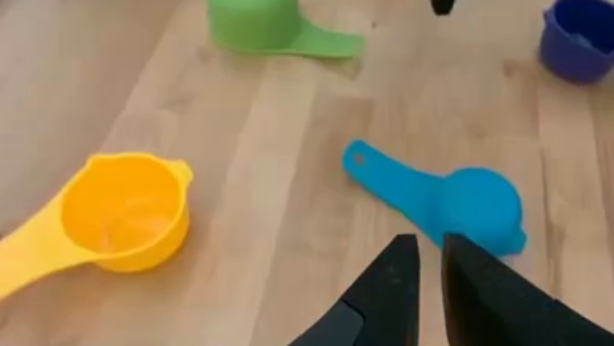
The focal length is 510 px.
Q1. Roughly how far is the surface at column 203, row 167 from the surface at column 144, row 202 in the actual scene? A rough figure will do.
A1. 0.05 metres

Q2. In three-dimensional space, how far apart are the surface at column 104, row 71 and the surface at column 551, row 41? A rough figure will do.
A2. 0.37 metres

Q3. By how much does the camera's distance to the surface at column 551, row 41 exceed its distance to the surface at column 175, row 293? A rough figure will do.
A3. 0.09 metres

Q4. Depth estimate for the surface at column 144, row 202, please. A rough figure will do.
A4. 0.36 metres

Q5. If I'm looking through this camera, how far away is the surface at column 377, row 176? A rough figure will do.
A5. 0.37 metres

Q6. I'd like to know the distance between the surface at column 377, row 176 and the surface at column 175, row 293. A rough figure will do.
A6. 0.15 metres

Q7. How far away from the viewer does the surface at column 203, row 167 sit? A rough figure will do.
A7. 0.38 metres

Q8. how far away is the surface at column 249, row 115 from the camera in this shot
A rough figure will do.
A8. 0.41 metres

